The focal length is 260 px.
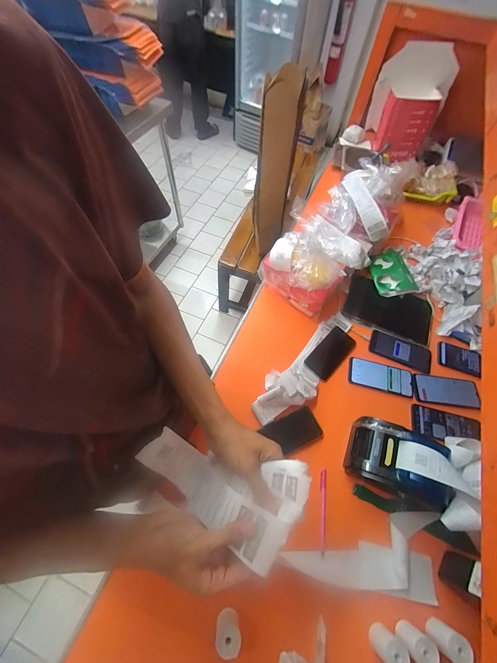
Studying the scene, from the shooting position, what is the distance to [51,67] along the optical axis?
0.546ft

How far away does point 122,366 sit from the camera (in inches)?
12.67

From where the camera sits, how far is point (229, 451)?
342mm

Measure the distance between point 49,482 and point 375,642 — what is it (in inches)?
23.03

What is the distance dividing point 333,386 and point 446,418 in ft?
0.898

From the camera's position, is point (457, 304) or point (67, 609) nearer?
point (457, 304)

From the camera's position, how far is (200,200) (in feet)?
6.432

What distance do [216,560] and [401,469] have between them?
38.7 centimetres

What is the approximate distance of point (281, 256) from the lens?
2.139ft

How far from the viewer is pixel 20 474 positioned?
22.1cm

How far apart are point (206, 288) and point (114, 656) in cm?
146.7

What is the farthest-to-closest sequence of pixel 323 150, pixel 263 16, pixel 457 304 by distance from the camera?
pixel 323 150, pixel 263 16, pixel 457 304

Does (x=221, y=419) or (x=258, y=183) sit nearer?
(x=221, y=419)

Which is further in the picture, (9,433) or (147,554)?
(147,554)

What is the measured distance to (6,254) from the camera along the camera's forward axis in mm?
167

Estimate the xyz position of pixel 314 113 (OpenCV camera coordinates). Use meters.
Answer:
(0.496, -1.624, 1.942)

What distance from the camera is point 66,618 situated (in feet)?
3.011

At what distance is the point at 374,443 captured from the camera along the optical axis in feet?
1.784

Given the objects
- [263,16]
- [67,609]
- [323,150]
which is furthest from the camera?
[323,150]

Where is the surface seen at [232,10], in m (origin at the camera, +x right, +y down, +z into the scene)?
(-0.108, -2.136, 1.732)

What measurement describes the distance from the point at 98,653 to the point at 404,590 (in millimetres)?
550

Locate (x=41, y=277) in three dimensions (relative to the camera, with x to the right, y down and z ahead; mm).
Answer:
(-151, -40, 191)

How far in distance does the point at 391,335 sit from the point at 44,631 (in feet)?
4.995
